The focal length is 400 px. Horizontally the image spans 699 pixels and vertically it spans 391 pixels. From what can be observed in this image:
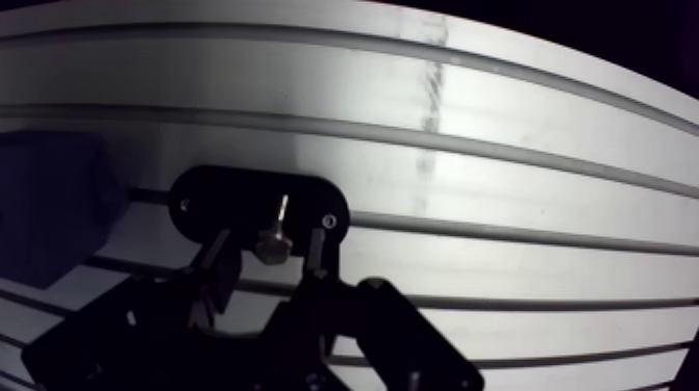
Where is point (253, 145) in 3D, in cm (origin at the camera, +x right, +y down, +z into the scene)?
(-5.3, -2.8, 21.7)

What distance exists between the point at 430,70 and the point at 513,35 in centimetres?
5.7

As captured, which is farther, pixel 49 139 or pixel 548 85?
pixel 548 85

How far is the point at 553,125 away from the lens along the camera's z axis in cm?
22.2

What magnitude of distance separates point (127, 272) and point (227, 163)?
4.16 inches

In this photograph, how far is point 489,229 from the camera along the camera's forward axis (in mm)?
240

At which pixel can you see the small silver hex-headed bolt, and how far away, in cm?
[274, 244], 17.5 cm

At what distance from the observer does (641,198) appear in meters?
0.236

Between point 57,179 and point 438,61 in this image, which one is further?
point 438,61

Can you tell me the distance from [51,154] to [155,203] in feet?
0.248

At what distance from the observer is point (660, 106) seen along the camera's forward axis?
22.1 cm

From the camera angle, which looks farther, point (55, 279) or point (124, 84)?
point (124, 84)

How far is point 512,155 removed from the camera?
229 millimetres

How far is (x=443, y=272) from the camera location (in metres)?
0.239

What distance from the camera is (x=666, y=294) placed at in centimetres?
25.8

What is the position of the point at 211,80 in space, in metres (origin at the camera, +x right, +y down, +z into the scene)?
(-0.077, -0.065, 0.208)

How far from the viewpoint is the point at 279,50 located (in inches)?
8.12

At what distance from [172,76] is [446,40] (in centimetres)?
15.7
